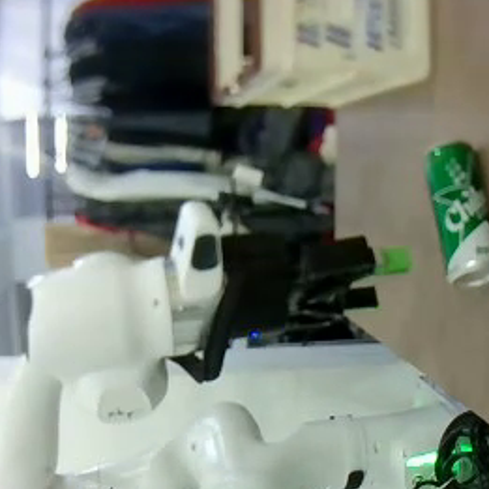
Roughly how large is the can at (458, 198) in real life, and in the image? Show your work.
True span ≈ 14.1 cm
Edges: (447, 145), (477, 286)
Apparent span = √((477 - 447)² + (286 - 145)²) = 144 px
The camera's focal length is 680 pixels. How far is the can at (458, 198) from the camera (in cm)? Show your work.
Depth = focal length × true span / apparent span = 680 × 14.1 / 144 = 66.6 cm
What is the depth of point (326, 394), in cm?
173.7
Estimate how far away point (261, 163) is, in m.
1.840
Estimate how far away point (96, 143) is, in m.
1.871
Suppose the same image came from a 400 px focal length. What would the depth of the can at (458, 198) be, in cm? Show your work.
Depth = focal length × true span / apparent span = 400 × 14.1 / 144 = 39.2 cm
